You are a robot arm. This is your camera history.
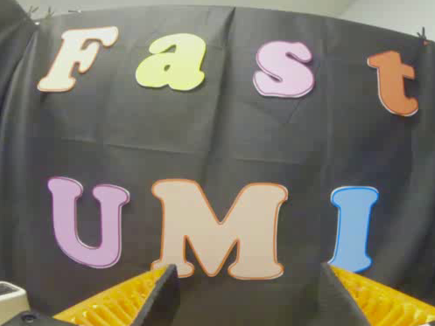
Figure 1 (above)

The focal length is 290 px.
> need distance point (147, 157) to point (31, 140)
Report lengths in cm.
43.7 cm
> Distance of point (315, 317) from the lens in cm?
70.5 cm
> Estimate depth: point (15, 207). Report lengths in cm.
76.9 cm
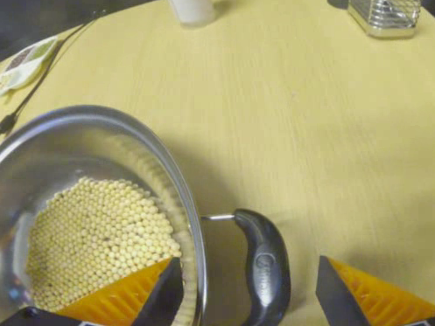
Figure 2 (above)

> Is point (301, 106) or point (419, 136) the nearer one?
point (419, 136)
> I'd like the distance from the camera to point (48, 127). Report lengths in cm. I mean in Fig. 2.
21.7 cm
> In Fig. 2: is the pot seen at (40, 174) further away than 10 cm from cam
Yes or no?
yes
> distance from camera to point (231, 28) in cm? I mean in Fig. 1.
86.5 cm
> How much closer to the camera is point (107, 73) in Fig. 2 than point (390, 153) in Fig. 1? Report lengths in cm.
38.0 cm
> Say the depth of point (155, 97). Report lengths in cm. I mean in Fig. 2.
32.1 cm
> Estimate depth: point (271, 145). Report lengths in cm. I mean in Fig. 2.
24.6 cm
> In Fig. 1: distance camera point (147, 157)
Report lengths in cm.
78.5 cm
